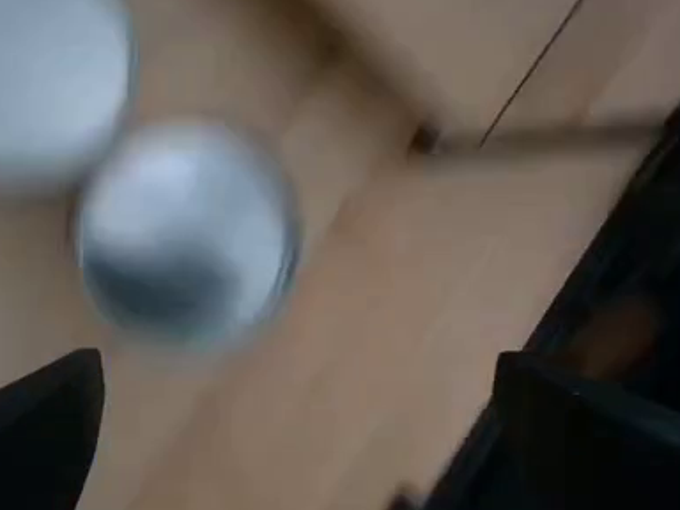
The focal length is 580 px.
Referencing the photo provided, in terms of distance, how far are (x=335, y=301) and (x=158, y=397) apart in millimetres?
102

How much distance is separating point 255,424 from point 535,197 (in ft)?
0.70

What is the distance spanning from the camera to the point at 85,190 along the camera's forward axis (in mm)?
231

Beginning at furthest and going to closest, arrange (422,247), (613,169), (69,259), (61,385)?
(613,169), (422,247), (69,259), (61,385)

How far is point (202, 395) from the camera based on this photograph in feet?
0.89

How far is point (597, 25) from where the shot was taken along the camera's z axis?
14.53 inches

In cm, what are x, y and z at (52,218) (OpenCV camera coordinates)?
(-12.0, -1.6, 22.7)

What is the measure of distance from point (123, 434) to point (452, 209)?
0.21 meters

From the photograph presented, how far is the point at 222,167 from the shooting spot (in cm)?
25.5

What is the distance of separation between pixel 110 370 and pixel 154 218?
0.07 meters

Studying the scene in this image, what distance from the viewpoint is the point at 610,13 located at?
373 millimetres

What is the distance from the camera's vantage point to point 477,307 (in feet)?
1.16

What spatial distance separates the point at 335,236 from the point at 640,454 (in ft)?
0.74

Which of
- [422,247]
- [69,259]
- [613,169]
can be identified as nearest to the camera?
[69,259]

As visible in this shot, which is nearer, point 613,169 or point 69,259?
point 69,259

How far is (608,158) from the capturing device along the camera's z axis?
0.40 metres

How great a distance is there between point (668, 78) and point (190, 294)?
1.158 ft

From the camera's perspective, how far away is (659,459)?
0.07 m

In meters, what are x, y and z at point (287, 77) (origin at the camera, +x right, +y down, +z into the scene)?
(-0.025, -0.084, 0.273)

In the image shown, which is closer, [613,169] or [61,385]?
[61,385]

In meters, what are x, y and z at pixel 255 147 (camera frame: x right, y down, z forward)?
(-0.040, -0.050, 0.268)

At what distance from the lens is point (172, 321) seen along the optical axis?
0.25 metres

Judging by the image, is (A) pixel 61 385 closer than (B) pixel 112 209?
Yes
